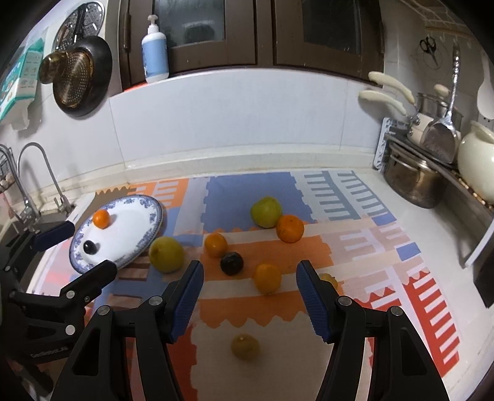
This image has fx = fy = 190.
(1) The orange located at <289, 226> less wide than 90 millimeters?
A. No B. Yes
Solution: B.
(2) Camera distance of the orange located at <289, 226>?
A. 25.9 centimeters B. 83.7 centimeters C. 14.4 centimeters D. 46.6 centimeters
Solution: A.
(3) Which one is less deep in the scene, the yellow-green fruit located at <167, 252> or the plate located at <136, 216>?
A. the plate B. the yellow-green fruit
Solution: B.
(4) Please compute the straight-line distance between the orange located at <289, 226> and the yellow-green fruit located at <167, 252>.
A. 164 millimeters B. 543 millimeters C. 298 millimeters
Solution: A.
